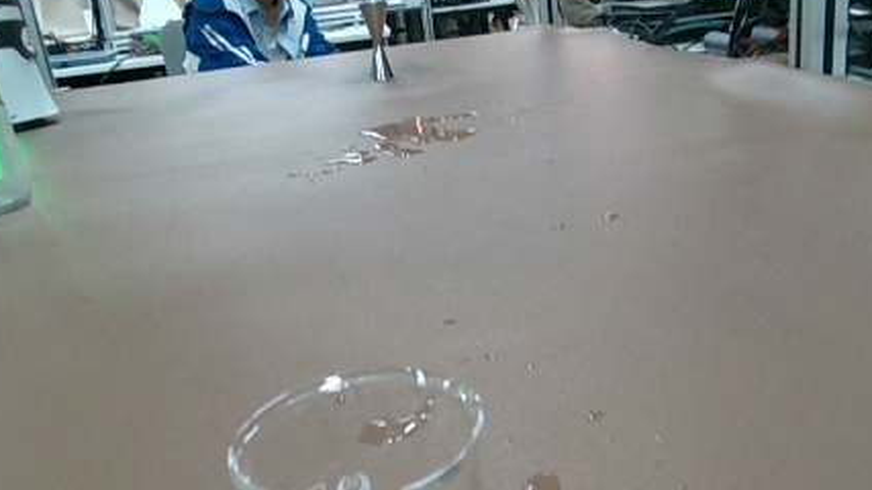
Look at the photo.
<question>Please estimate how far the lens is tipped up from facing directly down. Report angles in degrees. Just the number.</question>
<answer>71</answer>
